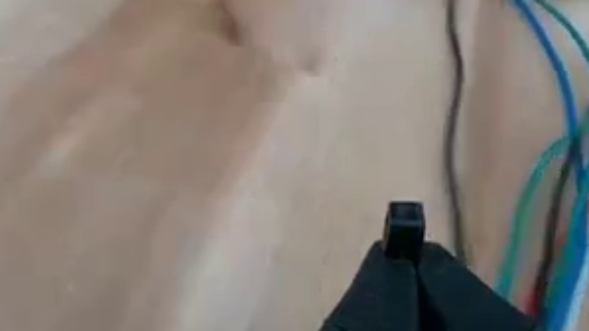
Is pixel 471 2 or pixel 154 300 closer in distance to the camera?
pixel 154 300

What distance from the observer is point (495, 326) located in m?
0.072

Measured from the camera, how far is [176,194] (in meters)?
0.137

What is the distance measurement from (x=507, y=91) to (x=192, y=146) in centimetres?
10.7

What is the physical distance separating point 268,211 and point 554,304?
6.8cm

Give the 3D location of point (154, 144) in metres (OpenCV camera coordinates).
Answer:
(-0.031, -0.005, 0.147)

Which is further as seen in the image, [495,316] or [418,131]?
[418,131]

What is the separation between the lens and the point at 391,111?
17.7 centimetres

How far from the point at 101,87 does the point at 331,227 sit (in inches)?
2.54

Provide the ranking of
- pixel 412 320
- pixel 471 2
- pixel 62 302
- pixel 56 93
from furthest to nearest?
pixel 471 2
pixel 56 93
pixel 62 302
pixel 412 320

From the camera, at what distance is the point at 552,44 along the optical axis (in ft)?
0.761

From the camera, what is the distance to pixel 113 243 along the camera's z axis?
0.411ft

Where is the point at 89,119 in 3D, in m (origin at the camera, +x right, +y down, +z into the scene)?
(-0.045, -0.010, 0.148)

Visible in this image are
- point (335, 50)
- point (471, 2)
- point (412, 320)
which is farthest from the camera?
point (471, 2)

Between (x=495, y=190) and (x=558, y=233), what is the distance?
0.019 metres

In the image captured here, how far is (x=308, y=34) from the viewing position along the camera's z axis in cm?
19.5

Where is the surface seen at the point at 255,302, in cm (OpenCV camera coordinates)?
(-0.7, 2.6, 12.3)

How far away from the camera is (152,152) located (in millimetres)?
145

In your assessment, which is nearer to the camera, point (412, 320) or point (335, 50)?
point (412, 320)

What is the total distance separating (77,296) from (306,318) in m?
0.041

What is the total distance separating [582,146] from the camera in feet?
0.617

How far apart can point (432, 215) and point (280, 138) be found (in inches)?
1.63

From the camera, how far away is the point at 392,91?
7.25 inches
